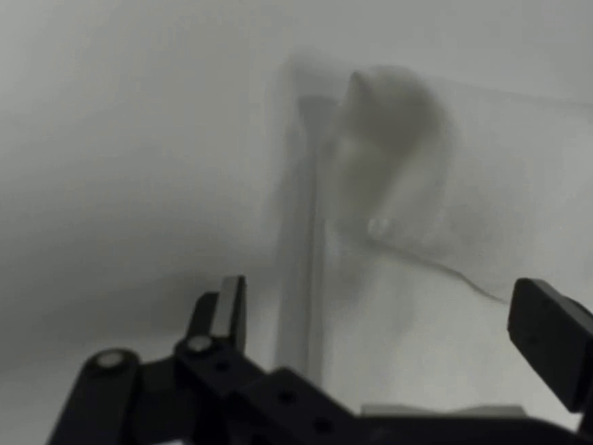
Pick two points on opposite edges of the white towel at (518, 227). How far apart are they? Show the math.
Actual size: about 9.0 cm
Endpoints: (505, 299), (544, 98)
Size in pixels = sqrt((544 - 505)^2 + (299 - 98)^2) = 205 px
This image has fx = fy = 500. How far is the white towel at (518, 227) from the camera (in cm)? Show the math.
Distance = focal length * actual size / size in pixels = 500 * 9.0 / 205 = 22.0 cm
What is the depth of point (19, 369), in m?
0.141
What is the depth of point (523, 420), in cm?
9.7
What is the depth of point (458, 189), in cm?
18.8
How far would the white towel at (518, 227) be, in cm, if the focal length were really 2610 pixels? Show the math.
Distance = focal length * actual size / size in pixels = 2610 * 9.0 / 205 = 114.6 cm
